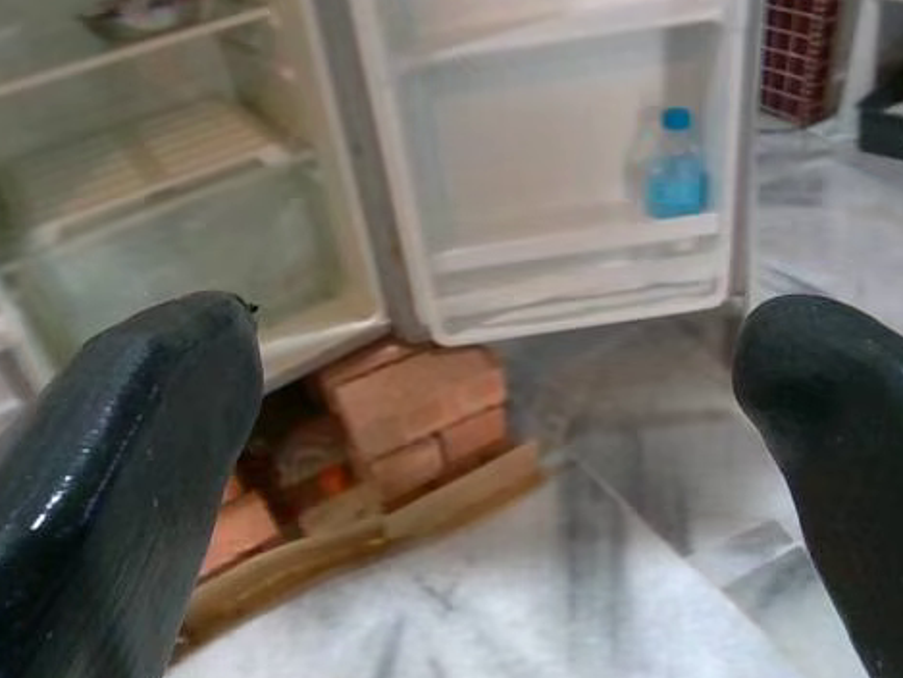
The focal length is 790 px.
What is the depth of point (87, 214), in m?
0.86
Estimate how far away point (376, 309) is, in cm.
102.4
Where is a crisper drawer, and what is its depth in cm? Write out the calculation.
Position in the image: (245, 234)
Endpoints: (37, 325), (326, 225)
Span in pixels = √((326 - 37)² + (325 - 225)²) = 306 px
True span ≈ 35.4 cm
Distance from the camera = focal length × true span / span in pixels = 790 × 35.4 / 306 = 91.4 cm
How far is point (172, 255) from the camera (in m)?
0.92
